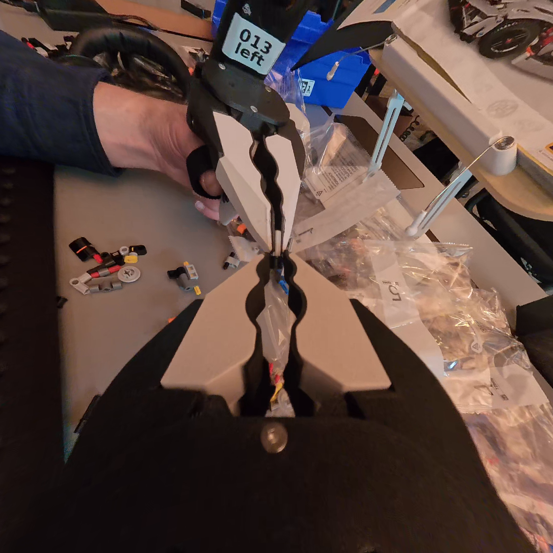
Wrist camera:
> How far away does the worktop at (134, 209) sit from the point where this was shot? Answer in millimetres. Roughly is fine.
268
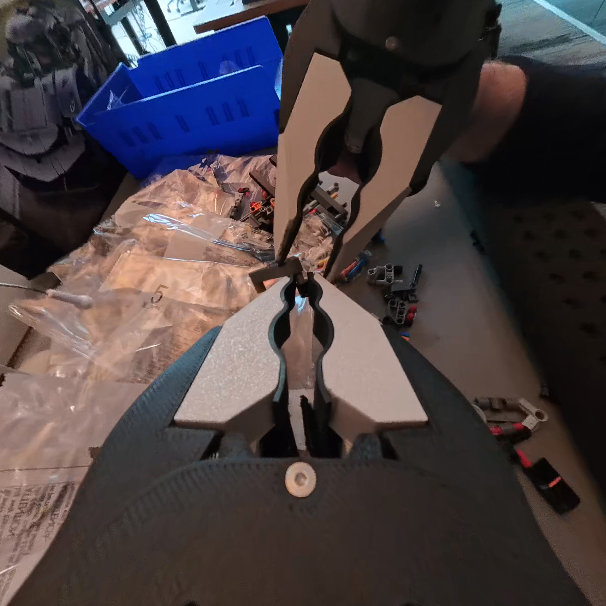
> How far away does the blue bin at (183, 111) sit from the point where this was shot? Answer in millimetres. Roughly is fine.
356
